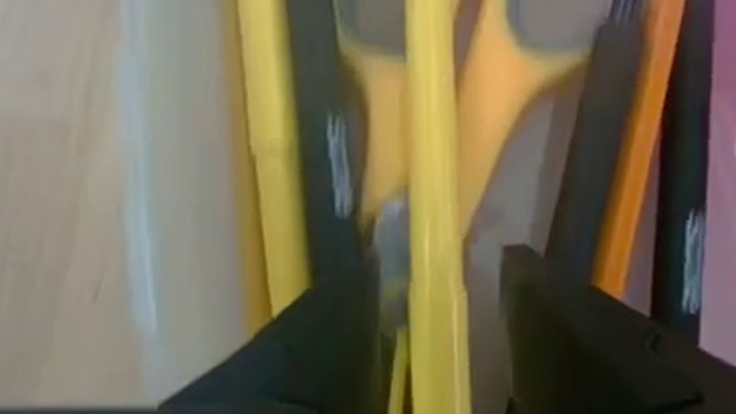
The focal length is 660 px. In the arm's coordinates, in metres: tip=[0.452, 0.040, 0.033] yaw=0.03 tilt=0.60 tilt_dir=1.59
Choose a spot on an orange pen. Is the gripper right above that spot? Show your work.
Orange pen: pixel (648, 120)
Going straight down, the gripper lands at: (435, 295)
Error right in the picture ≈ 0.044 m
Error up in the picture ≈ 0.037 m
Picture right, in the arm's axes = (cos(yaw), sin(yaw)) = (cos(0.03), sin(0.03)) = (1.000, 0.030)
Picture up, in the arm's axes = (-sin(yaw), cos(yaw)) = (-0.030, 1.000)
Move = error right · picture right + error up · picture up = 0.044 · (1.000, 0.030) + 0.037 · (-0.030, 1.000) = (0.043, 0.038) m
Goal = tip + move = (0.452, 0.040) + (0.043, 0.038) = (0.495, 0.078) m
Distance to move = √(0.043² + 0.038²) = 0.057 m
Lined up (within 0.02 m)? 0.057 ≥ 0.02, so no
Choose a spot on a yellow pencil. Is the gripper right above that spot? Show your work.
Yellow pencil: pixel (432, 200)
Going straight down, the gripper lands at: (435, 295)
Error right in the picture ≈ 0.000 m
Error up in the picture ≈ 0.019 m
Picture right, in the arm's axes = (cos(yaw), sin(yaw)) = (cos(0.03), sin(0.03)) = (1.000, 0.030)
Picture up, in the arm's axes = (-sin(yaw), cos(yaw)) = (-0.030, 1.000)
Move = error right · picture right + error up · picture up = 0.000 · (1.000, 0.030) + 0.019 · (-0.030, 1.000) = (-0.001, 0.019) m
Goal = tip + move = (0.452, 0.040) + (-0.001, 0.019) = (0.451, 0.059) m
Distance to move = √((-0.001)² + 0.019²) = 0.019 m
Lined up (within 0.02 m)? 0.019 < 0.02, so yes
